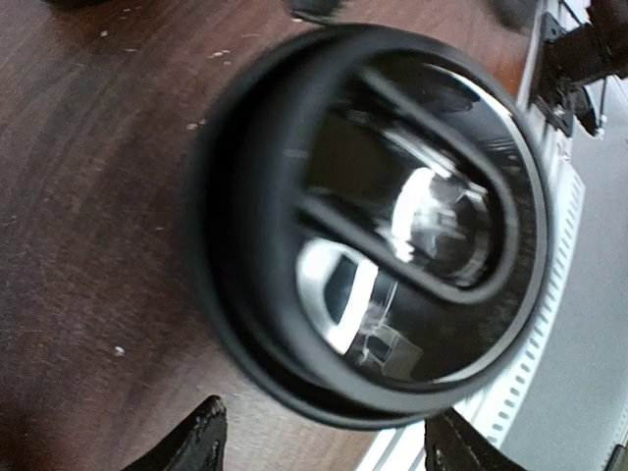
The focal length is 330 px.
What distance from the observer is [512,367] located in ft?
0.72

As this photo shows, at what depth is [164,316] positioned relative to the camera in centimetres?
14.8

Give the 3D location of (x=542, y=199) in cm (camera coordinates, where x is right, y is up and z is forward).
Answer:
(4.8, 1.0, 6.1)

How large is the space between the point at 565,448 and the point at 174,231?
438 mm

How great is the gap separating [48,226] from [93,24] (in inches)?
4.96

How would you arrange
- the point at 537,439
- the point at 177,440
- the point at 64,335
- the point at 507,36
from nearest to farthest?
1. the point at 177,440
2. the point at 64,335
3. the point at 537,439
4. the point at 507,36

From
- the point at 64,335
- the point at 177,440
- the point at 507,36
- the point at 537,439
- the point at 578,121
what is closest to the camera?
the point at 177,440

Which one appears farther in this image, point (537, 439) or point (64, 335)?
point (537, 439)

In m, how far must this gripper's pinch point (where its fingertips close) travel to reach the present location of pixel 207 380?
0.09

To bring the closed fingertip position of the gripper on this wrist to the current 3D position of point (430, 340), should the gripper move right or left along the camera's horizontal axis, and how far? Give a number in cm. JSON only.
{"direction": "right", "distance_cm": 1.8}

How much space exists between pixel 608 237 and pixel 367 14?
1.189 ft

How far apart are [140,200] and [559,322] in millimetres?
340

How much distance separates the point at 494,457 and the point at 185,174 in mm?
169

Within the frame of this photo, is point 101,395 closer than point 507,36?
Yes

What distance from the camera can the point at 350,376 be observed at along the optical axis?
0.153 ft

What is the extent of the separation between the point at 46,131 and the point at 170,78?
77 mm

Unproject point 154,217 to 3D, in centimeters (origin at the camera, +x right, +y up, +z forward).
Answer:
(-8.3, 1.4, 14.9)

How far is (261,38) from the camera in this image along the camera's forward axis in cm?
17.2

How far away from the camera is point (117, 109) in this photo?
0.14 metres

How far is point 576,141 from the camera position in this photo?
0.918 feet

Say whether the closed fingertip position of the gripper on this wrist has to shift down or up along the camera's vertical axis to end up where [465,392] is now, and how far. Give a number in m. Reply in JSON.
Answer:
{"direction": "up", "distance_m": 0.025}

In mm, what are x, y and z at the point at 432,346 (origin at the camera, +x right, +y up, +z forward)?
(19, -18, 54)

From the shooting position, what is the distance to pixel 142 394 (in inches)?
5.54

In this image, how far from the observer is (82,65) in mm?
136

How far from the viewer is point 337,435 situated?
0.567 ft

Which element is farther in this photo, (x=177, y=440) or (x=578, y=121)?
(x=578, y=121)

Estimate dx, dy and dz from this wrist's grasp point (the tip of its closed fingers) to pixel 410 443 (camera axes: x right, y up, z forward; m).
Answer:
(0.058, -0.079, 0.096)
